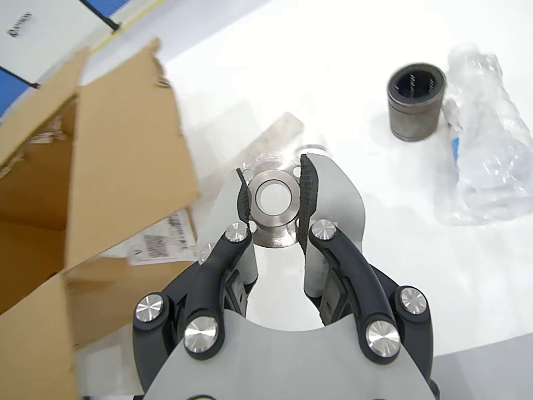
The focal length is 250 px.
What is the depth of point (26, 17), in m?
2.316
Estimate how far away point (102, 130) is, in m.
0.245
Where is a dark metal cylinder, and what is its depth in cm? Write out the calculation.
Position in the image: (409, 83)
Edge pixels: (416, 64), (416, 141)
Apparent size = 141 − 64 = 77 px
Real size ≈ 7.8 cm
Distance from the camera = focal length × real size ÷ apparent size = 250 × 7.8 ÷ 77 = 25.3 cm
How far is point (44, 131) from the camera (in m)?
0.326
